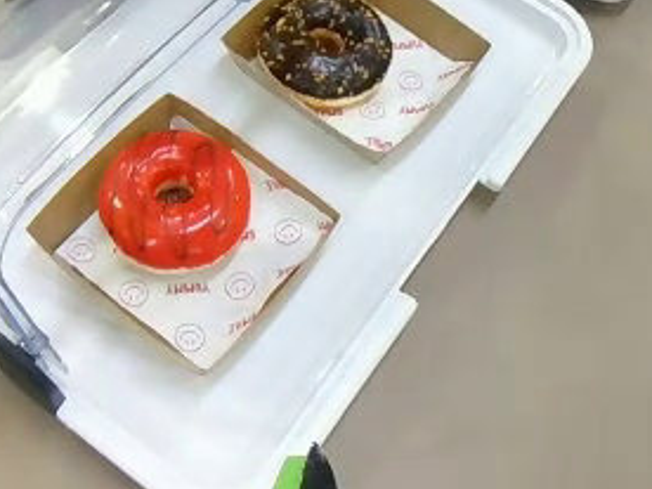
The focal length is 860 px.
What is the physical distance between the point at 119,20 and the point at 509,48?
33.1 centimetres

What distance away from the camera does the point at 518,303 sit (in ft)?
1.745

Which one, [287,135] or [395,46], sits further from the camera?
[395,46]

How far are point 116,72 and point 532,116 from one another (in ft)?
1.010

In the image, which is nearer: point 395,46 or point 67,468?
point 67,468

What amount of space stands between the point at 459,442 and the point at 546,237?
0.154 m

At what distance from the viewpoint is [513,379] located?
0.511m

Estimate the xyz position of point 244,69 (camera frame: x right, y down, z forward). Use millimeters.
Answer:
(-56, -115, 562)

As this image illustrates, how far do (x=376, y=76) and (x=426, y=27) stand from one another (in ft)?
0.224

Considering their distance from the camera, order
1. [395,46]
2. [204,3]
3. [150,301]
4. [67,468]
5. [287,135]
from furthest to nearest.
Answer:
[395,46] → [287,135] → [150,301] → [67,468] → [204,3]

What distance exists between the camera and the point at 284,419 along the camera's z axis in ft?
1.560

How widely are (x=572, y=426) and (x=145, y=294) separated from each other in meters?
0.269

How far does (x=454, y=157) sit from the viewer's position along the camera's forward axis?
0.562 meters

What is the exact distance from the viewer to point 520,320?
0.528 meters

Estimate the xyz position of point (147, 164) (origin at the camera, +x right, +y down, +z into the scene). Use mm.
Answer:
(-106, -46, 499)

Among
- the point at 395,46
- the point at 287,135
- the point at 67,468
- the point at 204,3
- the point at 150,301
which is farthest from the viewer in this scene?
the point at 395,46

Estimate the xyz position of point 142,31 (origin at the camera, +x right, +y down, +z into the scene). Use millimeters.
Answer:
(-83, -92, 367)

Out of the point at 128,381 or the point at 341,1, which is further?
the point at 341,1

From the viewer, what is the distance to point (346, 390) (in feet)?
1.541

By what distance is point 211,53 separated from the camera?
0.568 m

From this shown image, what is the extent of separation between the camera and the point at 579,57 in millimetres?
593

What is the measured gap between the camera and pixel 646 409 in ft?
1.673

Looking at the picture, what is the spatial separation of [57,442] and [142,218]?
0.449 ft
